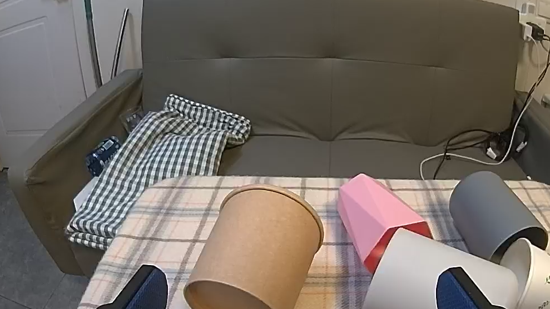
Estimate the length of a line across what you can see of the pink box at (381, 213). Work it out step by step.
Real span ≈ 5.3 cm
Edges: (349, 234), (402, 201)
Apparent span = √((402 − 349)² + (234 − 201)²) = 62 px
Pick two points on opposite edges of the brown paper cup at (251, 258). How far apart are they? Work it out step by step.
Real span ≈ 7.1 cm
Edges: (208, 239), (303, 281)
Apparent span = √((303 − 208)² + (281 − 239)²) = 104 px
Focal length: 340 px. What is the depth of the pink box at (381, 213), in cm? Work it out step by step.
Depth = focal length × real span ÷ apparent span = 340 × 5.3 ÷ 62 = 29.1 cm
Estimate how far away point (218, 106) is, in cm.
96.2
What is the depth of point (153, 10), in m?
0.877
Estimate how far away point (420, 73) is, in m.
0.886
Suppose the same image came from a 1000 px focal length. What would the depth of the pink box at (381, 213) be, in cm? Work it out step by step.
Depth = focal length × real span ÷ apparent span = 1000 × 5.3 ÷ 62 = 85.5 cm
